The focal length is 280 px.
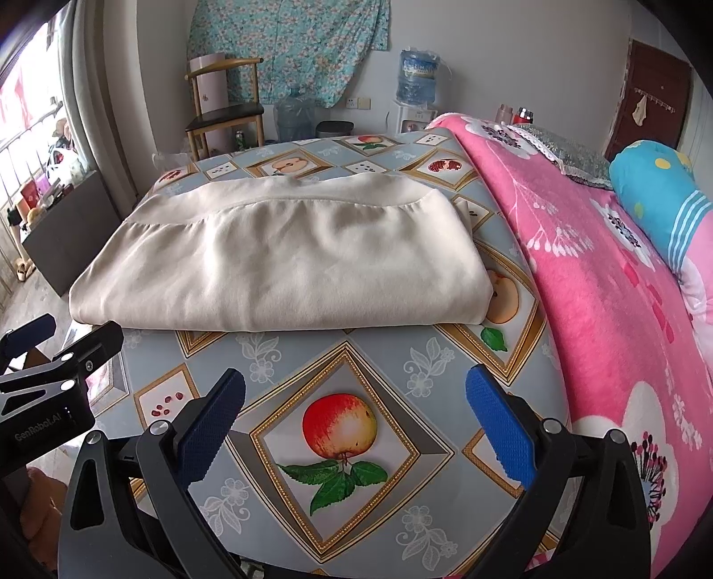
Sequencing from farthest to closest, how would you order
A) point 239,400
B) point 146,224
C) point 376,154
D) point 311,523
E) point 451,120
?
1. point 451,120
2. point 376,154
3. point 146,224
4. point 311,523
5. point 239,400

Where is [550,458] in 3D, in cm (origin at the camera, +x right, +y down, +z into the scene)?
(5.4, 4.5, 5.0)

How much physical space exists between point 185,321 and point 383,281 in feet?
0.599

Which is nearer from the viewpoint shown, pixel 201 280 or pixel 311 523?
pixel 311 523

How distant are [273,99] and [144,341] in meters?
1.945

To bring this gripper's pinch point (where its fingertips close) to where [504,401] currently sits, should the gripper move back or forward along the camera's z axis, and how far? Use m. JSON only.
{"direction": "back", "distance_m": 0.047}

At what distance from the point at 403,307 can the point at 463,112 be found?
2.152m

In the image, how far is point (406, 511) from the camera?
0.149m

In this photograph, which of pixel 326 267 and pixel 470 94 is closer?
pixel 326 267

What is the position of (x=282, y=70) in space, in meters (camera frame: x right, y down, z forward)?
(-0.488, -1.534, 1.363)

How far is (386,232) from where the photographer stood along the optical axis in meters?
0.312

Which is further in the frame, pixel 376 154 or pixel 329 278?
pixel 376 154

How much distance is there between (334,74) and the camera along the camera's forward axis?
1.427 meters

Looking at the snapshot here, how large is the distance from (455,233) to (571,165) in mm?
604

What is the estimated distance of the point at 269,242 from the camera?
0.912 ft

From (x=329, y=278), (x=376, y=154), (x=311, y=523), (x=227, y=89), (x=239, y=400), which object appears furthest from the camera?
(x=227, y=89)

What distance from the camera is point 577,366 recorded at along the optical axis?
0.221m

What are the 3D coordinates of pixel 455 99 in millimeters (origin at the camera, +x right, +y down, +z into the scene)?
(764, -1464, 1563)

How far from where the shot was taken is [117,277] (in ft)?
0.778

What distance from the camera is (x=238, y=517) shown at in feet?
0.447

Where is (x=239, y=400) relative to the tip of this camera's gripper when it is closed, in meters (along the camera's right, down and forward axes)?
(-0.050, 0.008, -0.026)

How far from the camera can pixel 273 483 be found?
0.521 ft

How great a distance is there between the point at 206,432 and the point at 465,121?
2.767ft

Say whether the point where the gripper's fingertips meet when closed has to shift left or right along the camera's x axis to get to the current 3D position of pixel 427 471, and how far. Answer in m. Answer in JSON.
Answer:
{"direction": "right", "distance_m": 0.054}

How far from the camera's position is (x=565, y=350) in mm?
241

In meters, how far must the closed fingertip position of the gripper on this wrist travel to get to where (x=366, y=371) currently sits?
0.100

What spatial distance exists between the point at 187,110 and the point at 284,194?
1.830 meters
